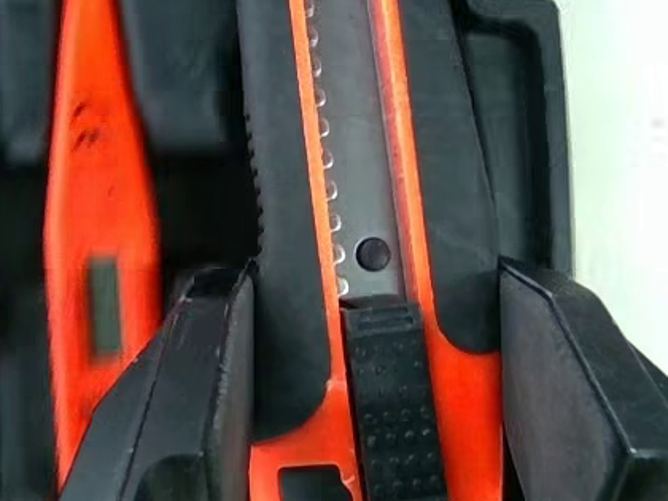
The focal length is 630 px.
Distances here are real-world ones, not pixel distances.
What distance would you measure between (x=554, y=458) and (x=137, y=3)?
0.089m

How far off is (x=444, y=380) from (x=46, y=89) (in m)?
0.077

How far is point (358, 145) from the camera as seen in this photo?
0.327 ft

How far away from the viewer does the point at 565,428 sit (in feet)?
0.241

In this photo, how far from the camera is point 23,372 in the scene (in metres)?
0.099

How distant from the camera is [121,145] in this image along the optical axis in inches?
3.84

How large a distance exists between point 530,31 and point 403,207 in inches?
1.46

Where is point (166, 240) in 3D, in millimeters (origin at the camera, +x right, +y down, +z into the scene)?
(-27, -2, 102)

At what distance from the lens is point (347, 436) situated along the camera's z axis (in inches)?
3.64

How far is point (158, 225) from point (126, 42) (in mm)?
30

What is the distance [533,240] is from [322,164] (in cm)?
3.6

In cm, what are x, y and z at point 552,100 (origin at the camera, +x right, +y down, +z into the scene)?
(3.6, -2.4, 10.3)

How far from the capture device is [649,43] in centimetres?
13.7

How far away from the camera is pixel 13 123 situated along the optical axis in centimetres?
9.9

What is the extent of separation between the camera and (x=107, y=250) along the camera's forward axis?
0.095 meters

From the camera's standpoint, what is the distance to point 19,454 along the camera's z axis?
0.322 feet

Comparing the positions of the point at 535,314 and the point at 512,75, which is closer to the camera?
the point at 535,314

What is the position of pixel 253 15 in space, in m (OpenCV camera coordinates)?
(-0.013, -0.038, 0.102)
